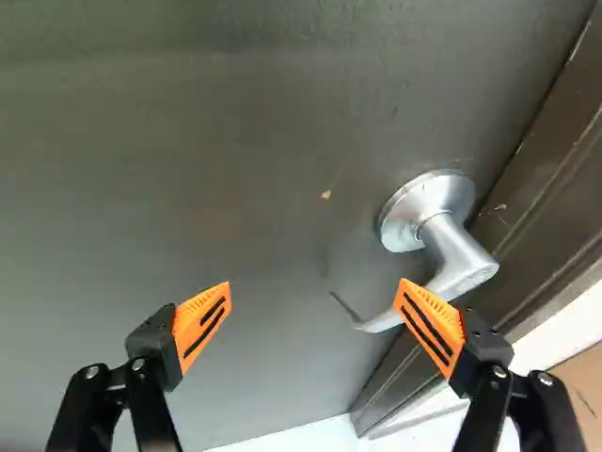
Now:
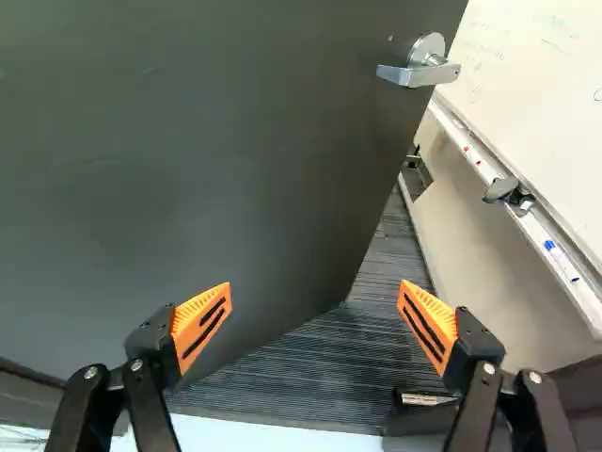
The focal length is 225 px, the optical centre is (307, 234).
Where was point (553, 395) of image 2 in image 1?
on the gripper
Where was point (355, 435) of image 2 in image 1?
[324, 419]
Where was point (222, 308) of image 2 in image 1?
on the gripper
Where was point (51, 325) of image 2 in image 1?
out of view
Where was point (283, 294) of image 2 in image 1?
hidden
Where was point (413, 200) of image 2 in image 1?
hidden
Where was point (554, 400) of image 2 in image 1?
on the gripper
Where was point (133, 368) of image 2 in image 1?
on the gripper
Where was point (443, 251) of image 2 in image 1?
hidden
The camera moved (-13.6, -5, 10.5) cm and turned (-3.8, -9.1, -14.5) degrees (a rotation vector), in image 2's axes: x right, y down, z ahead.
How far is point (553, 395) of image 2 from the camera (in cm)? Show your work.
Same point in image 1: it moves with the camera, so can't triangulate
Depth ≈ 8.9 cm
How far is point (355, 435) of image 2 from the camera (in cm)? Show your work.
Same point in image 1: (324, 419)
Lens distortion: small
Without the rotation = (324, 419) rotated by (3.8, 9.1, 14.5) degrees = (315, 400)
Shift in x = 315 - 355 = -40 px
Pixels from centre = 315 - 307 = 8 px
Depth = (focal length · move right - pixels from centre · move ahead) / shift = (225 · (-13.6) - 8 · 10.5) / (-40) = (-3060 - 84) / (-40) = -3144 / (-40) = 78.6 cm
